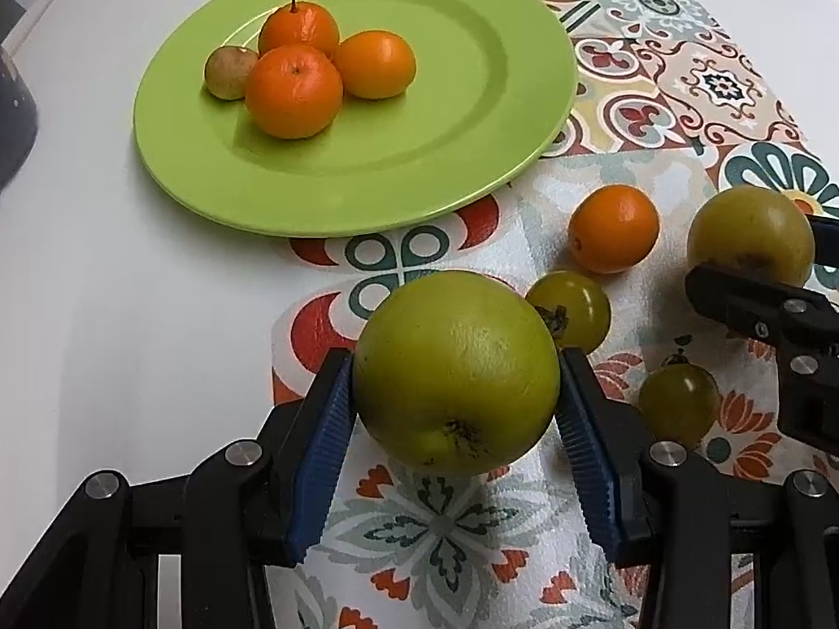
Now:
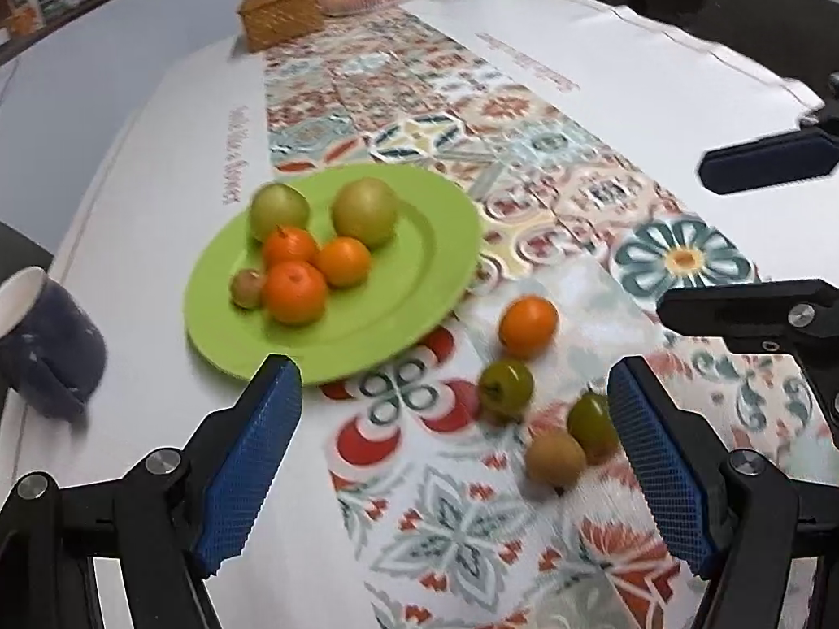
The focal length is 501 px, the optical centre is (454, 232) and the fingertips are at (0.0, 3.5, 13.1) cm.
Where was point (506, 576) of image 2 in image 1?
[495, 598]
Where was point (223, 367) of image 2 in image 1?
[166, 186]
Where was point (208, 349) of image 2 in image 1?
[153, 159]
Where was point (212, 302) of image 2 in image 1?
[178, 89]
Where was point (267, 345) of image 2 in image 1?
[236, 162]
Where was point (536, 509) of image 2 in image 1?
[560, 510]
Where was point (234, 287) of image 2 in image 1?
[212, 66]
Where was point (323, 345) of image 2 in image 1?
[314, 177]
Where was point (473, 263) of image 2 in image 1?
[560, 120]
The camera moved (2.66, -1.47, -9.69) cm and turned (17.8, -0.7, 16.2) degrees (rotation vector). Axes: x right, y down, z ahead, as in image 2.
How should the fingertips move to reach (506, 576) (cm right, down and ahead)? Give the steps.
Same point in image 1: (495, 598)
Lens distortion: large, but it mostly cancels out here
Corrected for the turn = (495, 598) rotated by (-17.8, 0.7, -16.2) degrees = (681, 877)
Shift in y = 877 − 576 = 301 px
Pixels from centre = 877 − 232 = 645 px
Depth = (focal length × move down − pixels from centre × move ahead) / shift = (501 × (-1.47) − 645 × (-9.69)) / 301 = (-736.47 − (-6250.05)) / 301 = 5513.58 / 301 = 18.3 cm
Right of the camera ≈ 2.3 cm
Down from the camera ≈ 15.3 cm
From the fingertips = (right, down, depth) − fingertips = (2.3, 15.3, 18.3) − (0.0, 3.5, 13.1) = (2.3, 11.8, 5.2) cm
Between the fingers? no
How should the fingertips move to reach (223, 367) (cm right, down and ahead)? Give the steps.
Same point in image 1: (166, 186)
Lens distortion: too large to triangulate
Depth ≈ 27.0 cm
Right of the camera ≈ -13.9 cm
Down from the camera ≈ 8.1 cm
From the fingertips = (right, down, depth) − fingertips = (-13.9, 8.1, 27.0) − (0.0, 3.5, 13.1) = (-13.9, 4.6, 13.9) cm
Between the fingers? no
